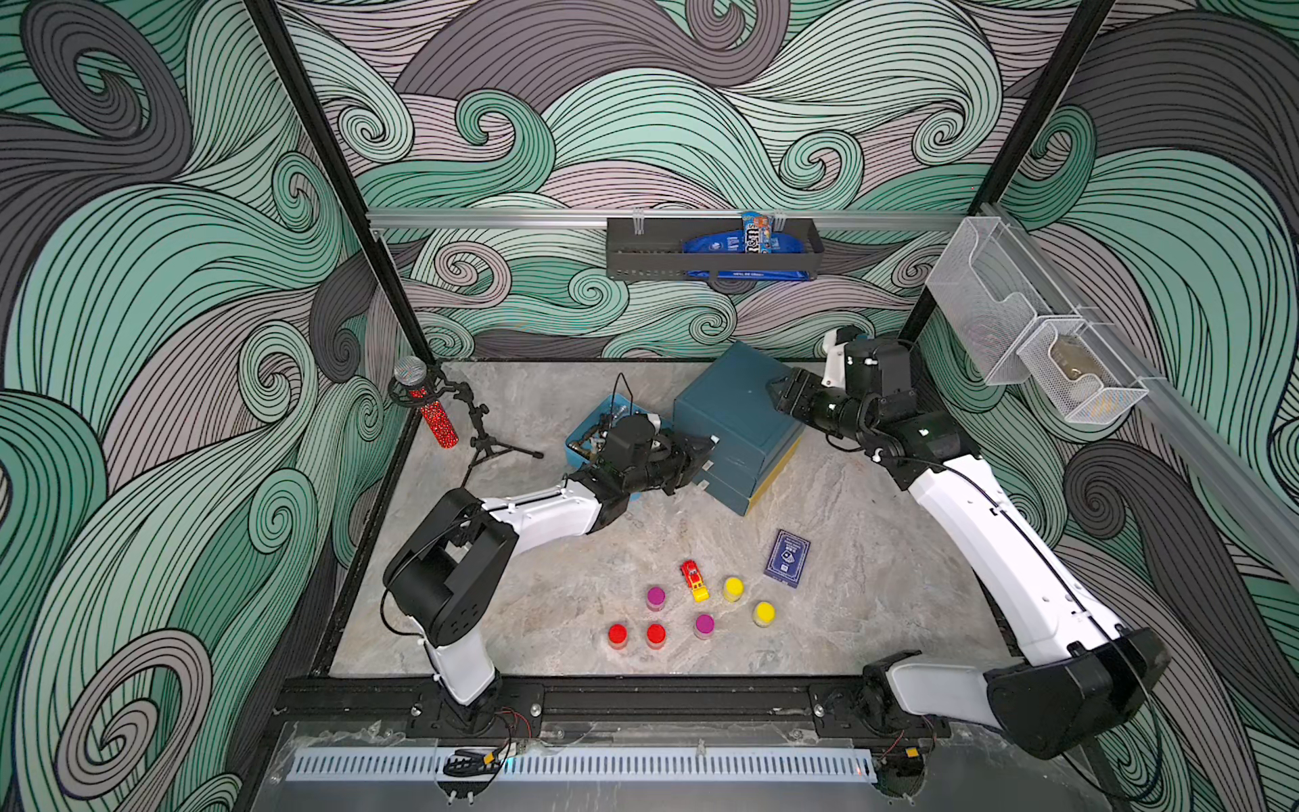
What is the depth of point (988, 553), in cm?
44.8
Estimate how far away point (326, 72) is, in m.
0.79
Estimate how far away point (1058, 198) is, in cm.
79.6
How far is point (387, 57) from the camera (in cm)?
77.9
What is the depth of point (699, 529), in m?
0.95
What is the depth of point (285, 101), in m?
0.79
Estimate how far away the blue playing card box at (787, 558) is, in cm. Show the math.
Real size: about 9.2 cm
Edges: (780, 582), (794, 534)
Apparent size = sqrt((794 - 780)^2 + (582 - 534)^2) = 50 px
Focal length: about 490 px
Depth = focal length * real size / apparent size = 490 * 9.2 / 50 = 90.2 cm
